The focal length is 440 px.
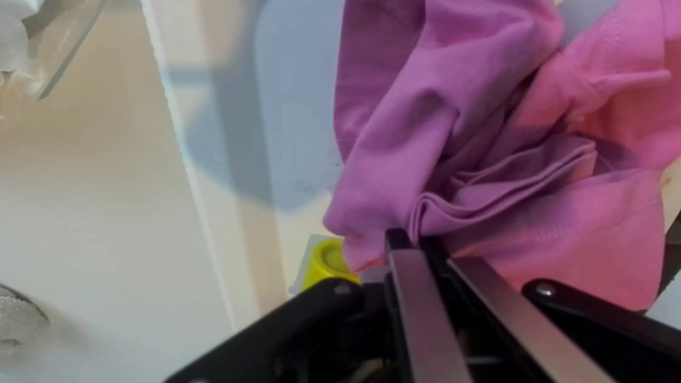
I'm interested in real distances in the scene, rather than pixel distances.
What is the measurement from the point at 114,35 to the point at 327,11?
9.05 inches

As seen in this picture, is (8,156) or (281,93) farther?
(8,156)

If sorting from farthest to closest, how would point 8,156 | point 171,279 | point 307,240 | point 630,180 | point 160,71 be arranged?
1. point 171,279
2. point 8,156
3. point 307,240
4. point 160,71
5. point 630,180

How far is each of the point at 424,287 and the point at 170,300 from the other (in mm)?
493

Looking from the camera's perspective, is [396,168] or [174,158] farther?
[174,158]

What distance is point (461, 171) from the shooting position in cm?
16.0

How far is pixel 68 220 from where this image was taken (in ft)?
1.494

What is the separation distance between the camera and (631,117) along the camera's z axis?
16.4cm

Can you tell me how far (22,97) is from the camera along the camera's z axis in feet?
1.027

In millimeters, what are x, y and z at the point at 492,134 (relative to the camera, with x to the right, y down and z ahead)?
(54, -20, 159)

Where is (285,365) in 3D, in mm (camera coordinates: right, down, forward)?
(-11, 36, 91)

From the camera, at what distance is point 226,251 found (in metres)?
0.265

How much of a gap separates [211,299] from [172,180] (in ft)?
0.585

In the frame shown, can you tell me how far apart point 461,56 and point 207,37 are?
0.106 meters

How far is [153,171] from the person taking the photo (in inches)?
16.48

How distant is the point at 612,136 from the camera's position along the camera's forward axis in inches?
6.64

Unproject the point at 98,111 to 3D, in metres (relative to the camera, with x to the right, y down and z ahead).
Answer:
(-0.207, -0.069, 0.378)

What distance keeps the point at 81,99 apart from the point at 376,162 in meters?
0.320

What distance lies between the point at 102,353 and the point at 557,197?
651 mm

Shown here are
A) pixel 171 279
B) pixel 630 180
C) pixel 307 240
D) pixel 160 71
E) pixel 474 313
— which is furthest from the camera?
pixel 171 279

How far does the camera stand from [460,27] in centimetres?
14.9

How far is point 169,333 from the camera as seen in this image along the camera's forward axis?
1.904 feet
